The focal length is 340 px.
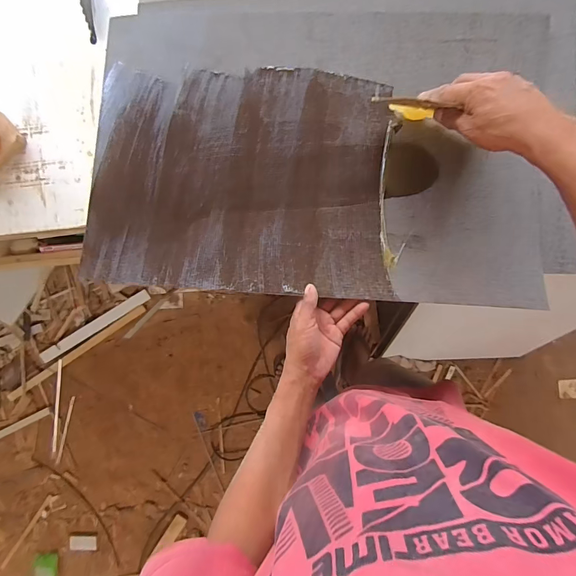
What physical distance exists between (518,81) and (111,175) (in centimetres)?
50.1

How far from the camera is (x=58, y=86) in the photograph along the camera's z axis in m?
0.54

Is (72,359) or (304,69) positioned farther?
(72,359)

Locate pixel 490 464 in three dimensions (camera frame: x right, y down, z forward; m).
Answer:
(0.146, 0.128, 0.248)

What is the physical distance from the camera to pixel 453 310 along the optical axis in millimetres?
1302

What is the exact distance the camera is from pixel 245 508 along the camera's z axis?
1.168 ft

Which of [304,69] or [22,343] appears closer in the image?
[304,69]

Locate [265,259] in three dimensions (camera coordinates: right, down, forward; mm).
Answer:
(-31, -39, 467)

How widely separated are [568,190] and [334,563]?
360 mm

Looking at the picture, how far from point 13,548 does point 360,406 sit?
5.350 ft

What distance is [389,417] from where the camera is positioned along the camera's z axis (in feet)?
1.17

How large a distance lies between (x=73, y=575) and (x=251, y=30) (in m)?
1.83

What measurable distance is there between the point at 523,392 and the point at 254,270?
1.26m

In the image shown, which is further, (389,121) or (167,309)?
(167,309)

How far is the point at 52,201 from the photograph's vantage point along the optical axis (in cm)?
53.5

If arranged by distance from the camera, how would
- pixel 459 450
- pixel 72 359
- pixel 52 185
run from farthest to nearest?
1. pixel 72 359
2. pixel 52 185
3. pixel 459 450

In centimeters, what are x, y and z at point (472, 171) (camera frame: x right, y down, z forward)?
(25.2, -15.9, 47.7)

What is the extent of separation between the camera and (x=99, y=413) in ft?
4.20

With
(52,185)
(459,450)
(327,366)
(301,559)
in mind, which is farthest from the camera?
(52,185)

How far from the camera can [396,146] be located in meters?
0.48

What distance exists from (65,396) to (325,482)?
4.408ft

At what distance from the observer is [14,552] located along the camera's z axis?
1234 mm

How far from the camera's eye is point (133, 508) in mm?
1275
